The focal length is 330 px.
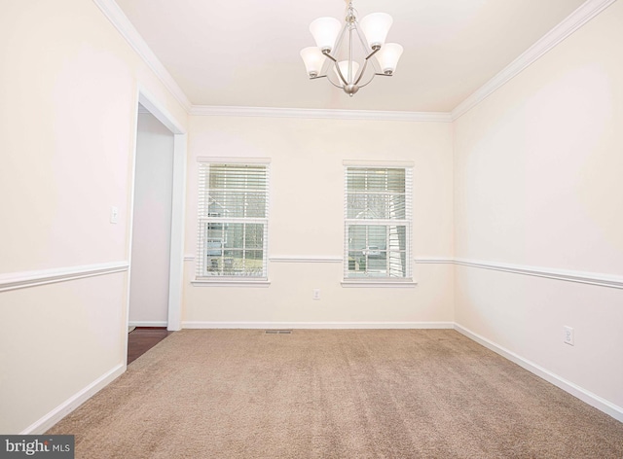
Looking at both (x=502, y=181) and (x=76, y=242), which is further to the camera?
(x=502, y=181)

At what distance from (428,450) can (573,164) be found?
2.17m

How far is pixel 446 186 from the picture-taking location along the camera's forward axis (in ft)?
13.7

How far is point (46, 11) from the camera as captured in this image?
1.74 m

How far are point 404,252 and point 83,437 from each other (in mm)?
3525

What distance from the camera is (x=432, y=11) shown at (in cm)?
231

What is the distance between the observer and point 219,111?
159 inches

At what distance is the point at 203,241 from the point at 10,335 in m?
2.56

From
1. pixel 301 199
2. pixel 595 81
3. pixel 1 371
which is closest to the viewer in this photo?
pixel 1 371

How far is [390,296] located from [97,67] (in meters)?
3.60

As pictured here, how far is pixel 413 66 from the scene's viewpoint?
3053mm

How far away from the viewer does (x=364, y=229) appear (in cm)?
420

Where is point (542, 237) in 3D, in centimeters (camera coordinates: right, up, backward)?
(186, -7, -265)

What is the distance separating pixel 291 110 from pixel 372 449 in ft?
11.7

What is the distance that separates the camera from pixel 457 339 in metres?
3.61

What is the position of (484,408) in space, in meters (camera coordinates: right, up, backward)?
(1.10, -1.14, -2.10)

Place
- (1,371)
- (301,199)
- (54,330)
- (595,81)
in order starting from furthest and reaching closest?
(301,199)
(595,81)
(54,330)
(1,371)

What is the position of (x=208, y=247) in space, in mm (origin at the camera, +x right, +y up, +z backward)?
(-1284, -225, -4117)

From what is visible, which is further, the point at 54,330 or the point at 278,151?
the point at 278,151

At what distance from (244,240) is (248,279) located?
49 centimetres

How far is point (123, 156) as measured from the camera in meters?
2.55

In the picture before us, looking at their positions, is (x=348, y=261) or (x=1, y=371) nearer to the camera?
(x=1, y=371)

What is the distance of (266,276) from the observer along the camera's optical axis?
160 inches
